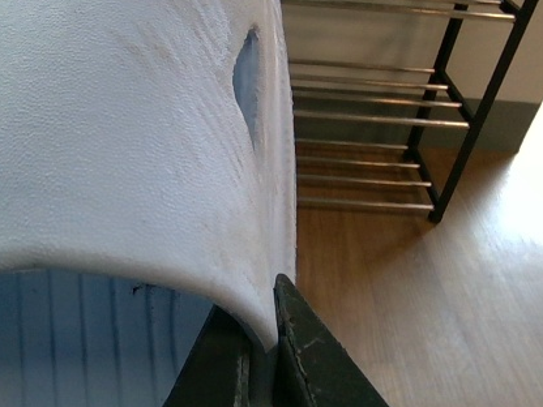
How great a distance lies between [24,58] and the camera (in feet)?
0.23

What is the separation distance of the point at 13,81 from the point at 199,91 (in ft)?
0.09

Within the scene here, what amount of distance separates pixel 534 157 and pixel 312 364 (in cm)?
119.3

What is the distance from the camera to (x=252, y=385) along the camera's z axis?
0.256 feet

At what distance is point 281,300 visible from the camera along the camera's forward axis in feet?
0.27

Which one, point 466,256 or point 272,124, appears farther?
point 466,256

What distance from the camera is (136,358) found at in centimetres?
13.0

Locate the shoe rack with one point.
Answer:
[413, 78]

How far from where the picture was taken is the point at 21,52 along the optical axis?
0.07 metres

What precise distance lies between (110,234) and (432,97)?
1.00m

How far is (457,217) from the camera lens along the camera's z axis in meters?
0.92

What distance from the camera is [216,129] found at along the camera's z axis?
0.260ft

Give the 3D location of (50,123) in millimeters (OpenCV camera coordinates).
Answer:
(-30, -11, 67)

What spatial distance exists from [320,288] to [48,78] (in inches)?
27.52

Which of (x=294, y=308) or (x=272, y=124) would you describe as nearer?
(x=294, y=308)

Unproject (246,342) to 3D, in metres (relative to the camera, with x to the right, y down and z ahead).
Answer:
(-0.004, 0.020, 0.075)

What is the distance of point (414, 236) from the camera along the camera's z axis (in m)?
0.86

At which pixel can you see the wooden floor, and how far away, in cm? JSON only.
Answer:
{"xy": [530, 249], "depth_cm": 88.7}

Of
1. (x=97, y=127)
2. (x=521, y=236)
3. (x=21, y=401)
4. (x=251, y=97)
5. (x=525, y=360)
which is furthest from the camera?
(x=521, y=236)
